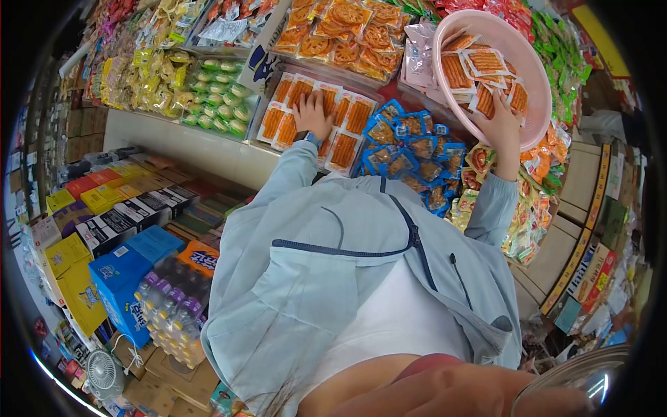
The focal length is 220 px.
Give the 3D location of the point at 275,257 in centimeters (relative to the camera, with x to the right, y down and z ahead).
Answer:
(-4.8, 3.8, 17.7)

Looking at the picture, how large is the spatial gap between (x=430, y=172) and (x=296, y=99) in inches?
16.04

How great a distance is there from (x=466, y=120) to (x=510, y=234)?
0.50 meters

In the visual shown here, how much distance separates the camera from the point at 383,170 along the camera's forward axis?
521mm

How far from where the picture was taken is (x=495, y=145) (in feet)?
0.95

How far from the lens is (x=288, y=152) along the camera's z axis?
47.5 cm

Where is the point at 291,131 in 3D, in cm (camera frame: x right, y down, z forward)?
(-11.0, -22.4, 54.9)

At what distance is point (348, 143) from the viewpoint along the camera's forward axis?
0.56 m

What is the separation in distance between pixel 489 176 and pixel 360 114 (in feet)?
1.19

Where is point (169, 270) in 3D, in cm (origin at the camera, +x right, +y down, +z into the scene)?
(-57.0, 20.2, 58.0)

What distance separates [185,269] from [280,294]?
2.213 ft

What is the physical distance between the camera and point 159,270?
55.5 cm

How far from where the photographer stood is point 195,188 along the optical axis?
49.06 inches

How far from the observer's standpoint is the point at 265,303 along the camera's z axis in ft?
0.54

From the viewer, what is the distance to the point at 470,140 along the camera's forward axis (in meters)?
0.53

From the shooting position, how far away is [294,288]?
0.17 meters
